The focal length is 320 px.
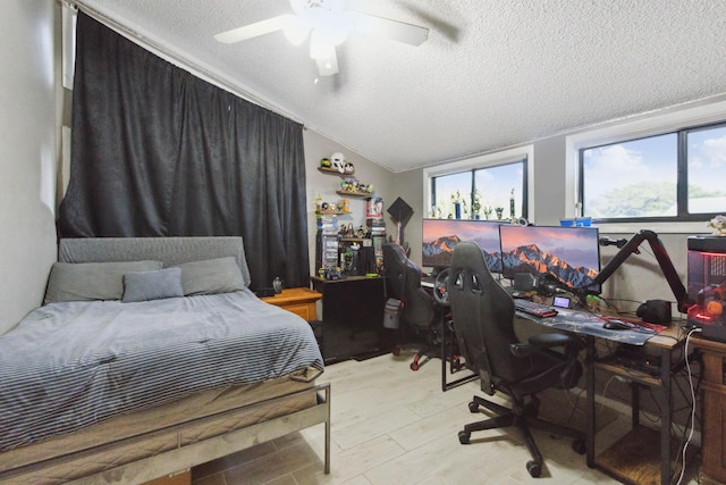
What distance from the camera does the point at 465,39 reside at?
6.36ft

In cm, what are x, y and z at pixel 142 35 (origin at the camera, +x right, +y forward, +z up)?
(-184, 265, 172)

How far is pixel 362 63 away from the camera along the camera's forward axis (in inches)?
94.7

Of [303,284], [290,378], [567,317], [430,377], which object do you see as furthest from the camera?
[303,284]

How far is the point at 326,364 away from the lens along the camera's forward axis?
9.96ft

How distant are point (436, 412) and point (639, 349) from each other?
4.12ft

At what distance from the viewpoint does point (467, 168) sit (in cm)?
350

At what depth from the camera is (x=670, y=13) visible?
1483 millimetres

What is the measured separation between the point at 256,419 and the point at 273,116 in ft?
9.33

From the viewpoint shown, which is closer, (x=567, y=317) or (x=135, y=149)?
(x=567, y=317)

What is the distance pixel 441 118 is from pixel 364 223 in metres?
1.61

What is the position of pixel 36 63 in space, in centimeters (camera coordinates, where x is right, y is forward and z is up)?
(-208, 203, 114)

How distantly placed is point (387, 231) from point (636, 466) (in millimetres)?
3076

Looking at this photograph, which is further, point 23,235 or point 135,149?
point 135,149

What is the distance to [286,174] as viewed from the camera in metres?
3.36

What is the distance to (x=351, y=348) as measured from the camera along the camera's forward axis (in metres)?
3.15

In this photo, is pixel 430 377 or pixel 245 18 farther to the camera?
pixel 430 377

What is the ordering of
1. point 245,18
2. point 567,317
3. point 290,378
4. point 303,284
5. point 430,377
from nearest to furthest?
point 290,378
point 567,317
point 245,18
point 430,377
point 303,284

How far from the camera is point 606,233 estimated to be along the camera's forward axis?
92.2 inches

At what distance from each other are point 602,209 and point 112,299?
3759 millimetres

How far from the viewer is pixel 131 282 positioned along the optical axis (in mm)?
2320

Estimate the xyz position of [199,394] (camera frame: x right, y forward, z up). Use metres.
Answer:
(-0.70, 1.36, -0.65)

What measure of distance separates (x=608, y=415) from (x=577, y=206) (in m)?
1.50
